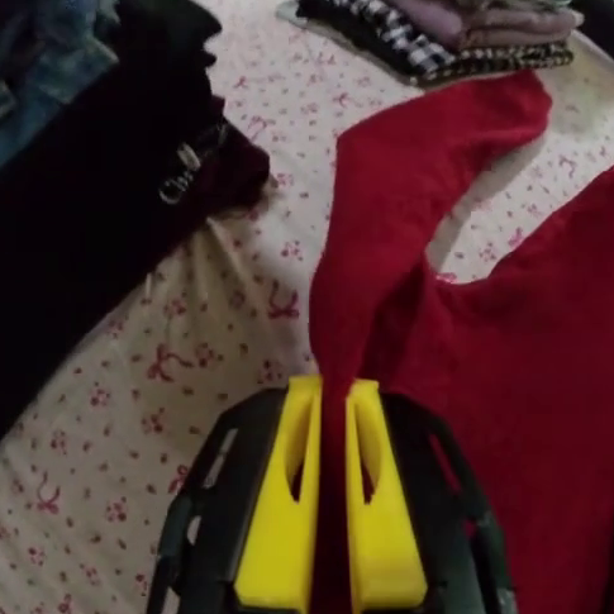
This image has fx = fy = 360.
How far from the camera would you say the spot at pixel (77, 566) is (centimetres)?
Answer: Around 20.5 centimetres
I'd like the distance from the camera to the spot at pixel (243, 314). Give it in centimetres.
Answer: Around 28.6 centimetres
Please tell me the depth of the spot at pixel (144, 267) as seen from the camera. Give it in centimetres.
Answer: Around 29.5 centimetres
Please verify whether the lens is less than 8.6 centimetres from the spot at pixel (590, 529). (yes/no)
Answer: No
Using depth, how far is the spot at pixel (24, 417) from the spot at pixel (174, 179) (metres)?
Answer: Around 0.246 metres
